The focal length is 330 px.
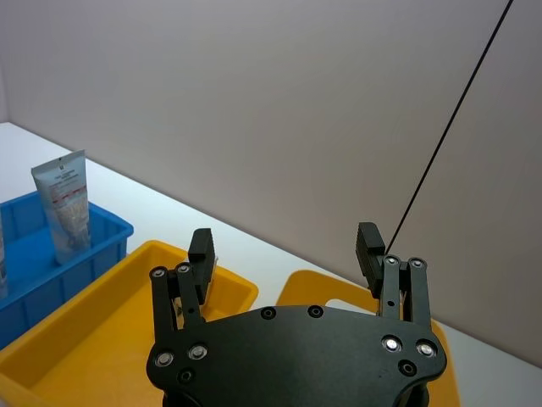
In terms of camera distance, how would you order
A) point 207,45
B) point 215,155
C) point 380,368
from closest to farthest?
point 380,368 → point 207,45 → point 215,155

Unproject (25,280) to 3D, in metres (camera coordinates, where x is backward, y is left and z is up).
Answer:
(-0.462, 0.346, -0.109)

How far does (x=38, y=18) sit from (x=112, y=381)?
0.707m

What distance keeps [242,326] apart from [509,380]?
1.938 ft

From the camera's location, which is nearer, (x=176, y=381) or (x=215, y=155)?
(x=176, y=381)

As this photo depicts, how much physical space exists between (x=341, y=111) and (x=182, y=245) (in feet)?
1.179

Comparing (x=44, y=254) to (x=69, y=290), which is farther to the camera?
(x=44, y=254)

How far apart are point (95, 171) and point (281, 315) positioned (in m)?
0.745

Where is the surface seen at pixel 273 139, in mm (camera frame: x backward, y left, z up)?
(-566, -3, 107)

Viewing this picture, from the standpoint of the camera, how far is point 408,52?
41.8cm

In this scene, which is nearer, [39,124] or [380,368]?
[380,368]

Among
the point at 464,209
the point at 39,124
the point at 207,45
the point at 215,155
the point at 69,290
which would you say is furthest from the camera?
the point at 39,124

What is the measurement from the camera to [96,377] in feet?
1.204

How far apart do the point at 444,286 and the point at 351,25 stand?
425 mm

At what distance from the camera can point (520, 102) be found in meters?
0.386

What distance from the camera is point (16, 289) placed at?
0.448 metres

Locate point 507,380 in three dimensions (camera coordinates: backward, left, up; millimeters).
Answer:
(-509, -363, -274)

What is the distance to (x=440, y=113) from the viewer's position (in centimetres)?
43.2

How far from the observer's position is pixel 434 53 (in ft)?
1.329

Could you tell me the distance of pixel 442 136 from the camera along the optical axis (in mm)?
446

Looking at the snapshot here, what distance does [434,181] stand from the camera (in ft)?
1.576

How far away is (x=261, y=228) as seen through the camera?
663 mm

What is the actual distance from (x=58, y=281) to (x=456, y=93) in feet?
1.796
